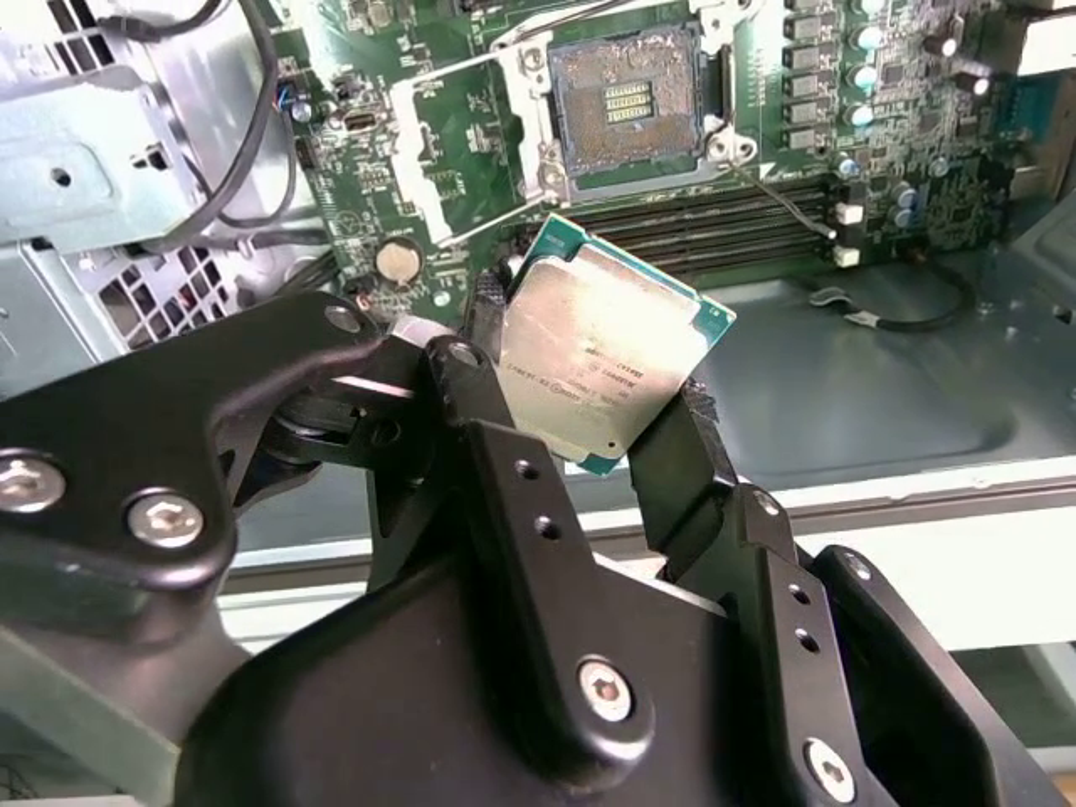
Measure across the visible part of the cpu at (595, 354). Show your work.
Actual span ≈ 4.3 cm
Endpoints: (506, 303), (671, 398)
Apparent span = sqrt((671 - 506)^2 + (398 - 303)^2) = 190 px
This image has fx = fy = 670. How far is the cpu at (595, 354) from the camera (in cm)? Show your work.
Depth = focal length * actual span / apparent span = 670 * 4.3 / 190 = 15.2 cm
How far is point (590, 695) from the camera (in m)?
0.061
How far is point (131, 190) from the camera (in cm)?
21.5
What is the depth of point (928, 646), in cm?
9.9
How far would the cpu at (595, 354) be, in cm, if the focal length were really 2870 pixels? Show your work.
Depth = focal length * actual span / apparent span = 2870 * 4.3 / 190 = 65.0 cm
